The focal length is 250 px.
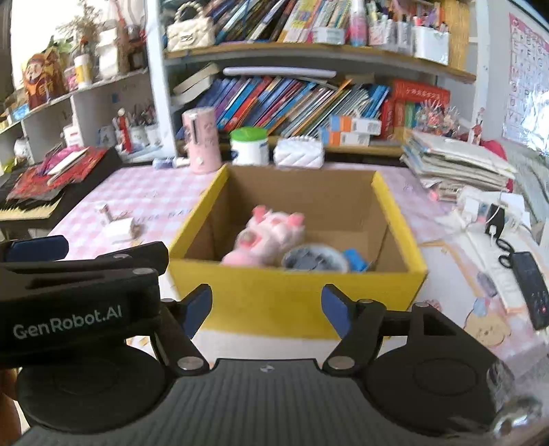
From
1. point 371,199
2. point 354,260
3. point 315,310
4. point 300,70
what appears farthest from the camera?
point 300,70

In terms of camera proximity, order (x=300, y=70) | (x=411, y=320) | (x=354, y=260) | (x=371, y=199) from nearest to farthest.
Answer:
(x=411, y=320) < (x=354, y=260) < (x=371, y=199) < (x=300, y=70)

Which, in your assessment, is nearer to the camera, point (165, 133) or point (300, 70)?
point (300, 70)

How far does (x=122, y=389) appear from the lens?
0.04m

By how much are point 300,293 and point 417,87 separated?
0.78m

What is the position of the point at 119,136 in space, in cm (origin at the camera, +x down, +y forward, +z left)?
(-36.7, 86.1, 57.8)

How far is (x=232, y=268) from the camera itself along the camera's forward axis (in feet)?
0.71

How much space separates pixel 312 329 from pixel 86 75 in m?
1.02

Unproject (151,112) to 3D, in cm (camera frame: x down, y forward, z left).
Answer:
(-44.6, 84.9, 43.5)

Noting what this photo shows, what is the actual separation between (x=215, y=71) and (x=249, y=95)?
0.417 ft

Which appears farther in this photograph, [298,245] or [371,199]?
[371,199]

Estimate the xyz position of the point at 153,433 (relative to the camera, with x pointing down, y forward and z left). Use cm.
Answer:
(3.8, 3.2, 2.0)

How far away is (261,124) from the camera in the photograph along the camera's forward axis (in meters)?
0.73

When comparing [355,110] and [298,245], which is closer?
[298,245]

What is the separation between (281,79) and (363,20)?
0.31m

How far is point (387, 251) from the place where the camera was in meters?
0.30

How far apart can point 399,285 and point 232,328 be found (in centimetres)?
18.8

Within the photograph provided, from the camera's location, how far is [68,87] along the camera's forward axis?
673mm

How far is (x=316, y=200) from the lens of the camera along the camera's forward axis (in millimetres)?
404

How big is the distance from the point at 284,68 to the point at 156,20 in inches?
15.37

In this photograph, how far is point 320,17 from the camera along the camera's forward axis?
1.718 feet

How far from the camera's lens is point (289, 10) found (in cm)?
52.0

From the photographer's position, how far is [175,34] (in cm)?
51.2
